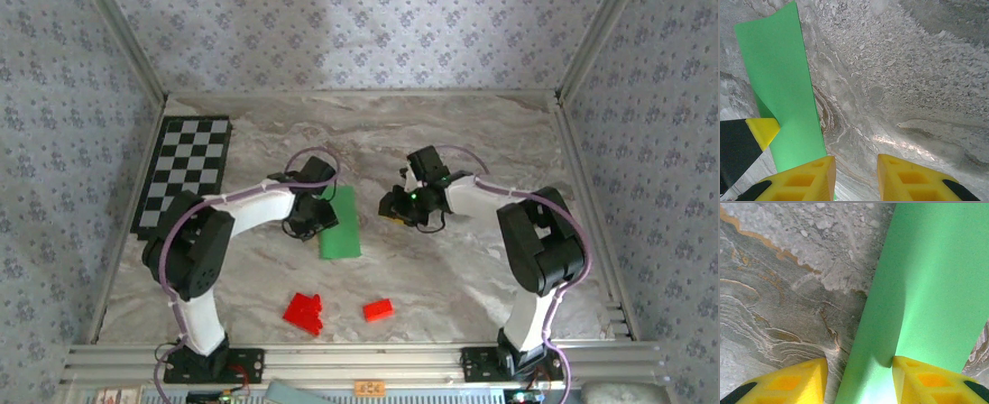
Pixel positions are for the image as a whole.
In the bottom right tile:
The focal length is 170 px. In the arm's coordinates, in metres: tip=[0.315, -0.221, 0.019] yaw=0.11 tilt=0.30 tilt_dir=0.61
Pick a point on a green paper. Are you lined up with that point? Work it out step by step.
Green paper: pixel (930, 278)
Going straight down, the gripper lands at: (858, 365)
Offset right in the picture ≈ 0.036 m
Offset up in the picture ≈ 0.048 m
Picture right, in the arm's axes = (cos(yaw), sin(yaw)) = (cos(0.11), sin(0.11)) = (0.994, 0.110)
Picture up, in the arm's axes = (-sin(yaw), cos(yaw)) = (-0.110, 0.994)
Move = offset right * picture right + offset up * picture up = 0.036 * (0.994, 0.110) + 0.048 * (-0.110, 0.994) = (0.031, 0.052) m
Target = tip + move = (0.315, -0.221) + (0.031, 0.052) = (0.346, -0.169) m
Length of the move = sqrt(0.031^2 + 0.052^2) = 0.061 m
Lined up (within 0.02 m)? 0.061 >= 0.02, so no
